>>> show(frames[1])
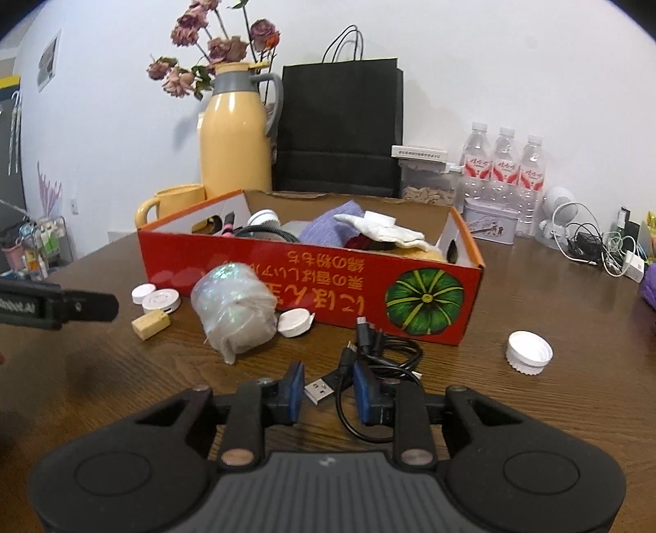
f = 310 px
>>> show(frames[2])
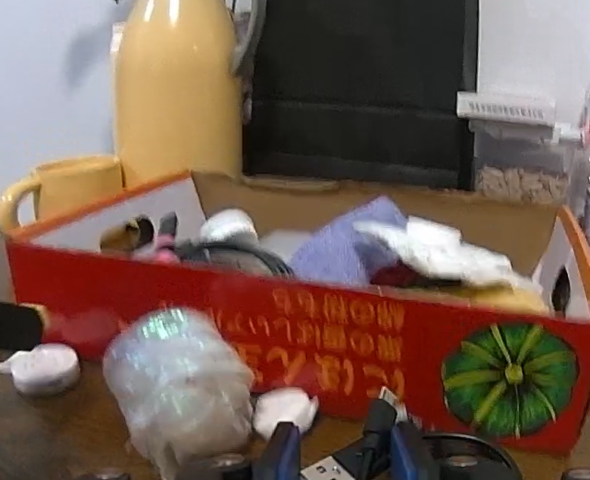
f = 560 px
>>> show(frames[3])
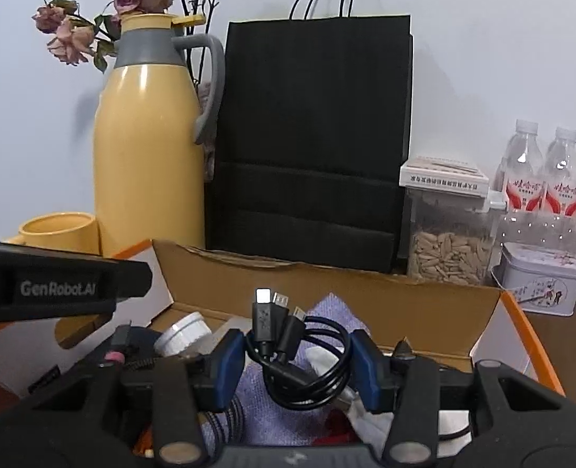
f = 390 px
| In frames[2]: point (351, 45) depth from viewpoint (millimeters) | 608 |
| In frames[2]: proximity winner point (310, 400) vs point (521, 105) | point (310, 400) |
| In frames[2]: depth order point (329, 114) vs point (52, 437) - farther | point (329, 114) |
